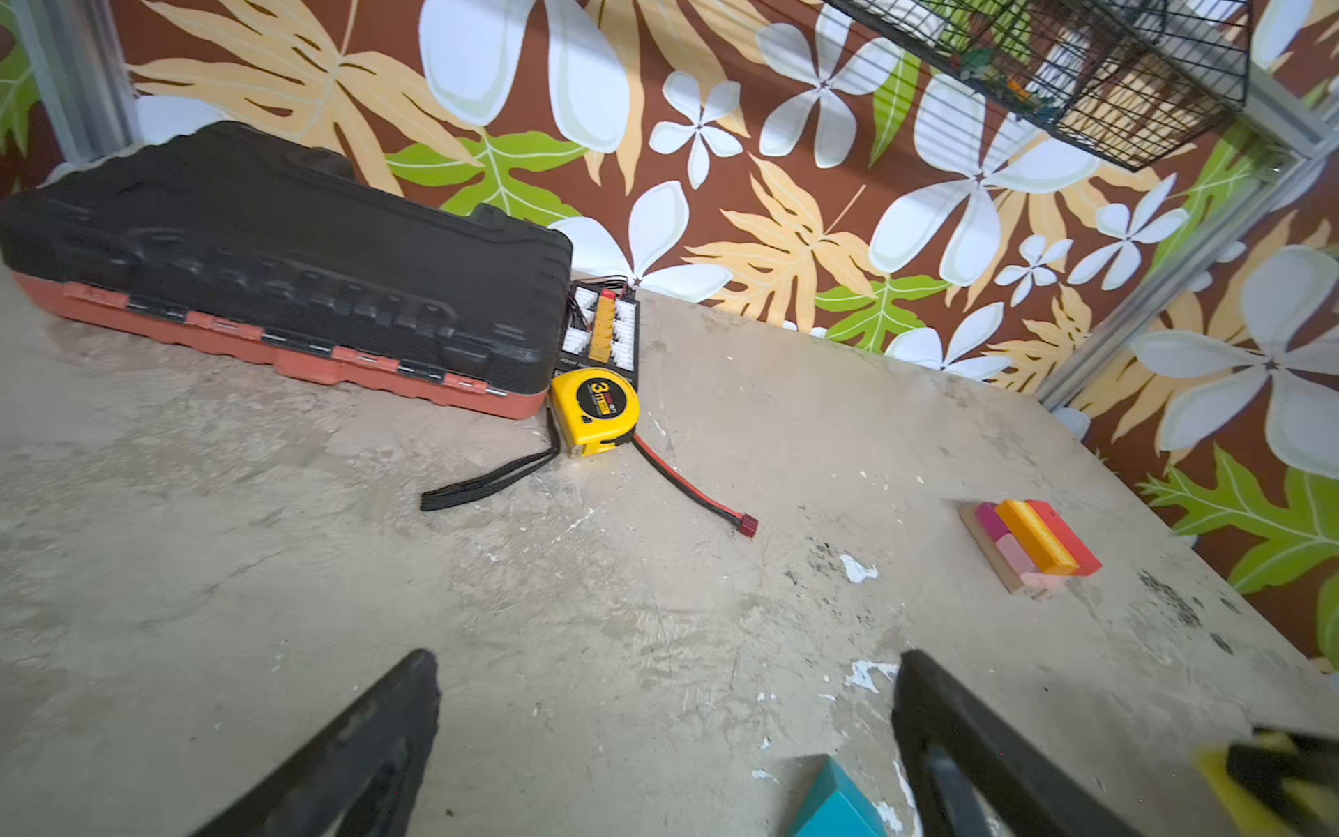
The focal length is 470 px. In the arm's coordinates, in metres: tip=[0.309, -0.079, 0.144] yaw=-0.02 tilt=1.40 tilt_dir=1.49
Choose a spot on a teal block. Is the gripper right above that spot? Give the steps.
Teal block: pixel (839, 812)
Where the gripper would land: below the image
Error right in the image ≈ 0.118 m
Error up in the image ≈ 0.017 m
Image right, in the arm's axes = (cos(yaw), sin(yaw)) = (cos(-0.02), sin(-0.02)) = (1.000, -0.020)
Image up, in the arm's axes = (-sin(yaw), cos(yaw)) = (0.020, 1.000)
Move = error right × image right + error up × image up = 0.118 × (1.000, -0.020) + 0.017 × (0.020, 1.000) = (0.118, 0.015) m
Goal = tip + move = (0.309, -0.079) + (0.118, 0.015) = (0.427, -0.064) m
Length of the move = √(0.118² + 0.015²) = 0.119 m
Lined up (within 0.02 m)? 0.119 ≥ 0.02, so no
